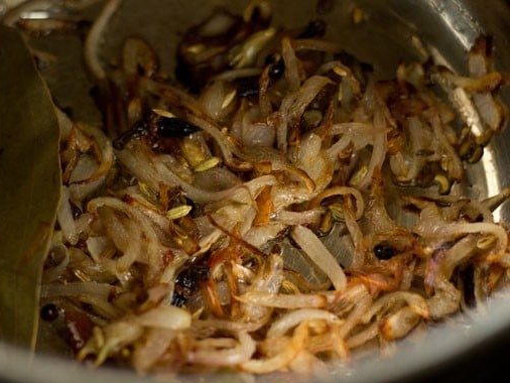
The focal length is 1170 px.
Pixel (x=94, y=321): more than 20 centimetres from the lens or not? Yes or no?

yes

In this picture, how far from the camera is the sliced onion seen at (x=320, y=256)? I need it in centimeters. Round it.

about 34 centimetres

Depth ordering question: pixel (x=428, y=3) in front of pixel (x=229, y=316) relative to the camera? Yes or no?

no

